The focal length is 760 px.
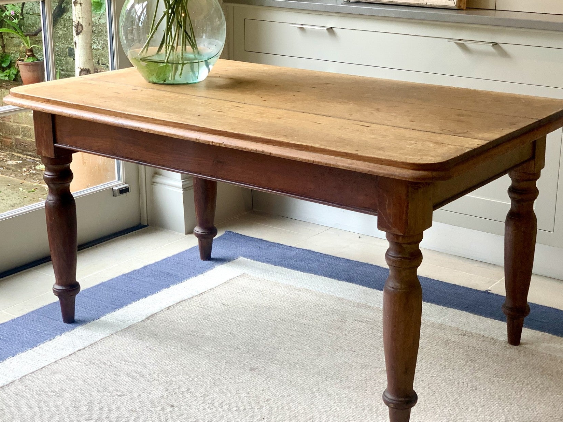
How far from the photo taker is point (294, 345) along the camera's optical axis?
7.93 feet

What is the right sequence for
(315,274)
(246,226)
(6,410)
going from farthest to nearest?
(246,226) → (315,274) → (6,410)

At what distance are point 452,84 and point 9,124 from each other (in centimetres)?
172

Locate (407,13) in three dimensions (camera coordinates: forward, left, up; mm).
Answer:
(2932, -491, 767)

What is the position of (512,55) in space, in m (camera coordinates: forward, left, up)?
(2.78, -0.85, 0.57)

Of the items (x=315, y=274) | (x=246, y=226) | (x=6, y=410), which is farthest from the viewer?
(x=246, y=226)

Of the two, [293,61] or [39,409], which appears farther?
[293,61]

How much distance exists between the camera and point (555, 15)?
287 centimetres

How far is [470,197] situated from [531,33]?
674mm

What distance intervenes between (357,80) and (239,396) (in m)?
1.05

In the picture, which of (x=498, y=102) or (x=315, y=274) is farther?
(x=315, y=274)

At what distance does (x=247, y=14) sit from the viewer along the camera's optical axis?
343 centimetres

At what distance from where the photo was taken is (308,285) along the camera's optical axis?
2.87 metres

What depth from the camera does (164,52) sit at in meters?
2.26

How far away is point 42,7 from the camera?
2.95 m

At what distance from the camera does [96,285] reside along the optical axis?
2.89 meters

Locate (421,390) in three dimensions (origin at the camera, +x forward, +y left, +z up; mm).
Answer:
(2146, -398, -512)

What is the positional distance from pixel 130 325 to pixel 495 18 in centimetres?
170

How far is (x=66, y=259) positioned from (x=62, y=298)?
15cm

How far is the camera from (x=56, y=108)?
7.04 ft

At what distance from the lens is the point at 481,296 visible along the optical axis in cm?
279

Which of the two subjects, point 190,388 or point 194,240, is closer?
point 190,388

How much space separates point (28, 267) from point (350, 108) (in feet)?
5.38
